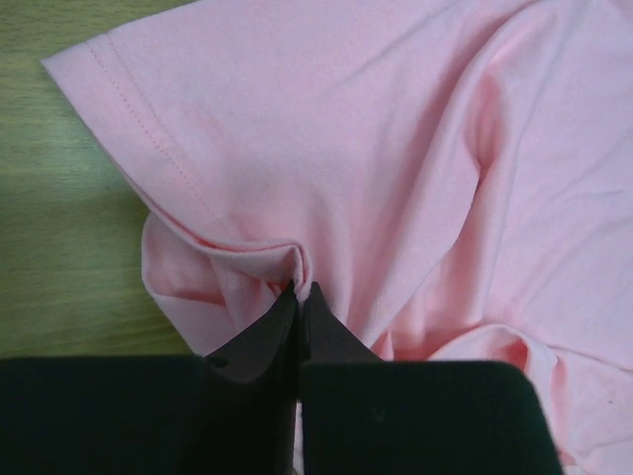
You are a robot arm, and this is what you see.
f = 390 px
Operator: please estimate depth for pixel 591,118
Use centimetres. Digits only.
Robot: 24.2
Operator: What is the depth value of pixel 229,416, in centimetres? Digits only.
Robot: 4.5
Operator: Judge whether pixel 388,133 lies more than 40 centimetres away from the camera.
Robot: No.
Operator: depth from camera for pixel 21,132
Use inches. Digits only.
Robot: 5.3
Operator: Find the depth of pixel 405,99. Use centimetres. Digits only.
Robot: 18.9
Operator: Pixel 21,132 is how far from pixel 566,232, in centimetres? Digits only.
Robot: 28.6
